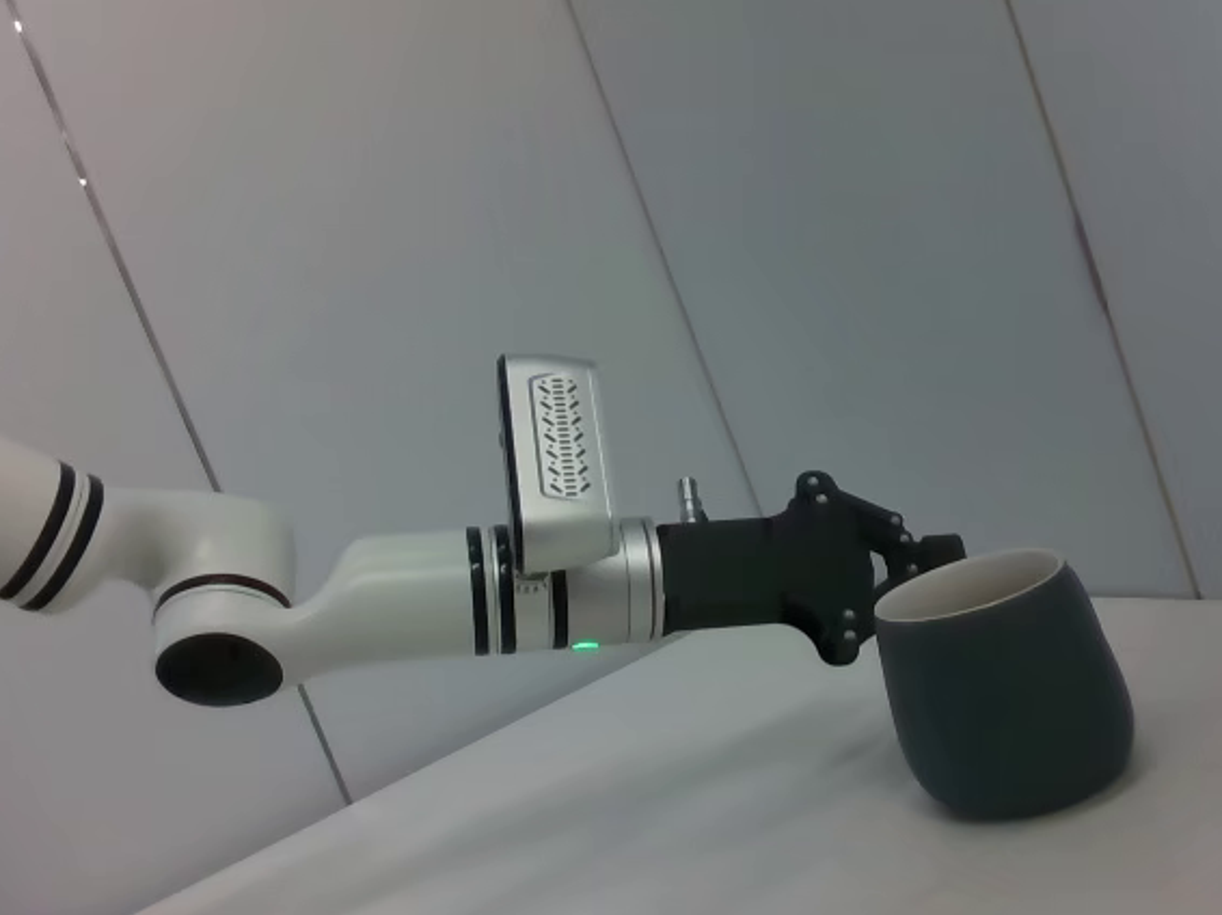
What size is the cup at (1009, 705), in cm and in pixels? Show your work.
Real span ≈ 11.2 cm
Edge pixels: (962, 562), (1045, 812)
Span in pixels = √((1045 - 962)² + (812 - 562)²) = 263 px
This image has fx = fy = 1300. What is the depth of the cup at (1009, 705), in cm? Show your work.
Depth = focal length · real span / span in pixels = 1300 · 11.2 / 263 = 55.4 cm
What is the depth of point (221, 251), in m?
0.866
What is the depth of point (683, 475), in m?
1.007
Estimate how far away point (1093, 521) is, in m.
0.728
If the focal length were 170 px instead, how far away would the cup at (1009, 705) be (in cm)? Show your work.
Depth = focal length · real span / span in pixels = 170 · 11.2 / 263 = 7.2 cm
